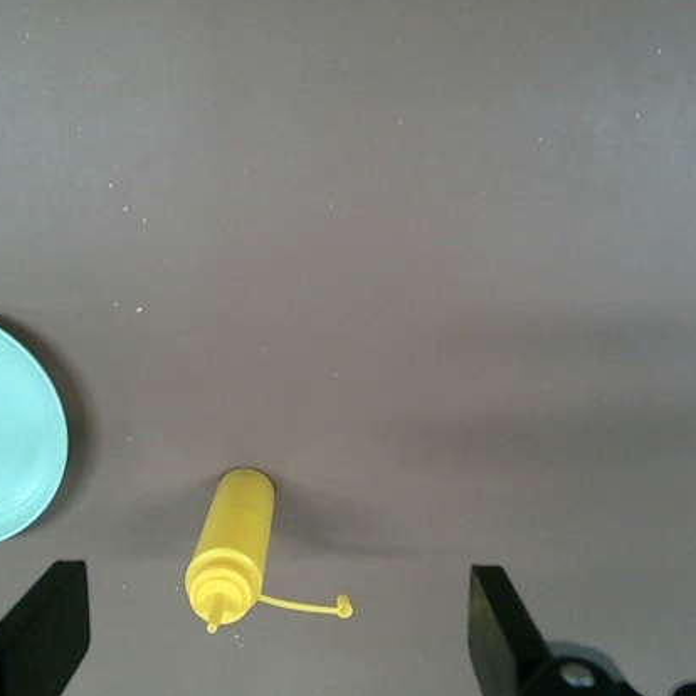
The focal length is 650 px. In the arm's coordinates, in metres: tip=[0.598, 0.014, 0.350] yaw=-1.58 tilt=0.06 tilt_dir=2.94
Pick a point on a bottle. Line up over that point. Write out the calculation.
Bottle: at (234, 542)
Spot straight below the gripper: (315, 338)
Offset right in the picture ≈ -0.049 m
Offset up in the picture ≈ -0.104 m
Picture right, in the arm's axes = (cos(yaw), sin(yaw)) = (cos(-1.58), sin(-1.58)) = (-0.009, -1.000)
Picture up, in the arm's axes = (-sin(yaw), cos(yaw)) = (1.000, -0.009)
Move = offset right * picture right + offset up * picture up = -0.049 * (-0.009, -1.000) + (-0.104) * (1.000, -0.009) = (-0.104, 0.050) m
New position = tip + move = (0.598, 0.014) + (-0.104, 0.050) = (0.494, 0.064) m
Distance to move = sqrt((-0.104)^2 + 0.050^2) = 0.115 m
Lined up already (within 0.02 m)? 0.115 >= 0.02, so no
